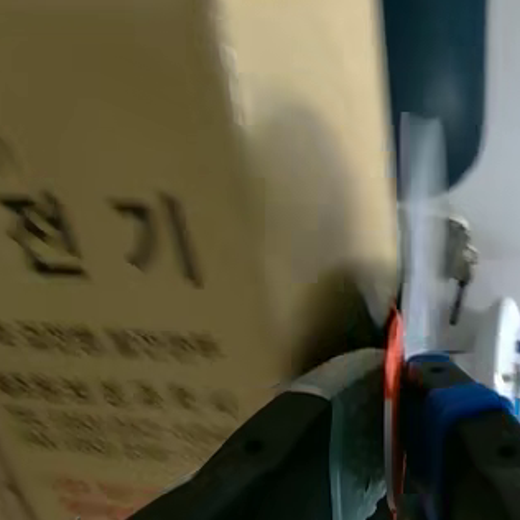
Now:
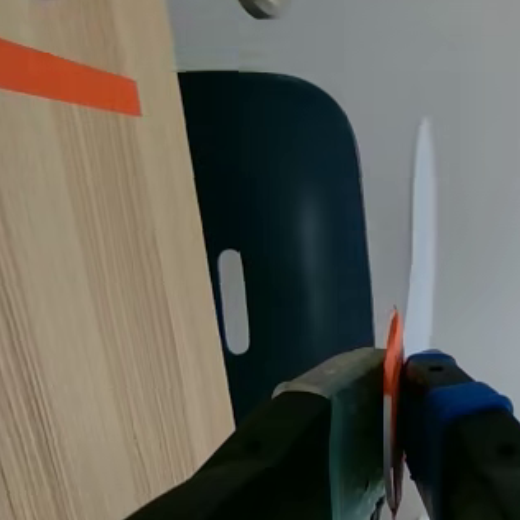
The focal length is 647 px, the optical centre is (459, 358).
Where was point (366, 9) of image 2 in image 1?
out of view
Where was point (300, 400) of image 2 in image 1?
on the gripper
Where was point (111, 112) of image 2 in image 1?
out of view
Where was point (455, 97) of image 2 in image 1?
out of view
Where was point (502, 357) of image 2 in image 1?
out of view
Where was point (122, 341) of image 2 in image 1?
out of view
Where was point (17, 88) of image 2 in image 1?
out of view
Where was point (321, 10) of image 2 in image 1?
out of view
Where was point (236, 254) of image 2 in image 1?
out of view
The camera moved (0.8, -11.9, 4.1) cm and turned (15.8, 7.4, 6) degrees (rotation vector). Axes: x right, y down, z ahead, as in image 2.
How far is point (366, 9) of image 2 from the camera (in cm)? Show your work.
In image 1: out of view, so can't triangulate
Estimated depth: about 90.2 cm
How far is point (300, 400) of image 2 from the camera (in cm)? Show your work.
In image 1: it moves with the camera, so can't triangulate
Estimated depth: about 10.1 cm
